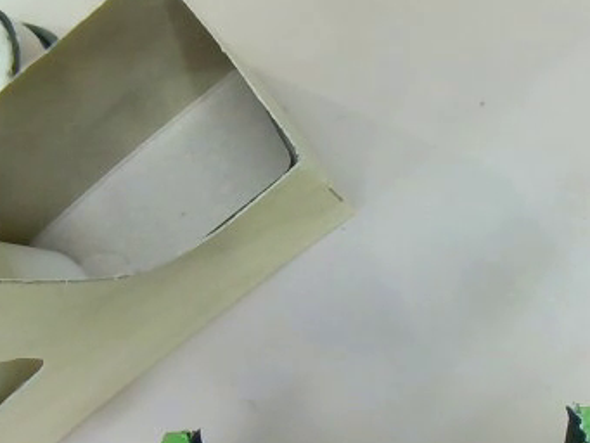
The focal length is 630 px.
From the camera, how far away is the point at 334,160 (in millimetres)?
254

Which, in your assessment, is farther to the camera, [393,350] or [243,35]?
[243,35]

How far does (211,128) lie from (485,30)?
124 millimetres

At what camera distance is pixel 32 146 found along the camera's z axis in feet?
0.730

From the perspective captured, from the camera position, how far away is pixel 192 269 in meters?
0.192

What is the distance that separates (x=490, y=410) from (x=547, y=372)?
0.087ft

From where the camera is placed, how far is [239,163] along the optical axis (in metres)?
0.265

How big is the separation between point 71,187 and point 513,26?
20.2cm

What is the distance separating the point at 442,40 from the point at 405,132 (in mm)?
43

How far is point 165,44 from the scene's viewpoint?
8.66 inches

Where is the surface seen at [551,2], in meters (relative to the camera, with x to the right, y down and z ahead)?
(0.106, -0.096, 0.241)

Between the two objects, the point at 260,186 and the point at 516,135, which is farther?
the point at 260,186

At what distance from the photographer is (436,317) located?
23.3cm

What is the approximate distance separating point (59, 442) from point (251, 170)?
0.154 m

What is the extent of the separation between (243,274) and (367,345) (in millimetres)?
56

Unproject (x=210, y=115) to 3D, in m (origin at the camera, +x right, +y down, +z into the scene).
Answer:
(-0.038, -0.047, 0.272)

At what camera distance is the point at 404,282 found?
0.239 metres

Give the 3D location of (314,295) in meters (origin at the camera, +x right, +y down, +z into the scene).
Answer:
(0.007, 0.029, 0.247)

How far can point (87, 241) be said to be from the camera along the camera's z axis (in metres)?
0.278

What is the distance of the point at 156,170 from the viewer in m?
0.274

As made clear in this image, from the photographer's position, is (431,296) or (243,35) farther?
(243,35)
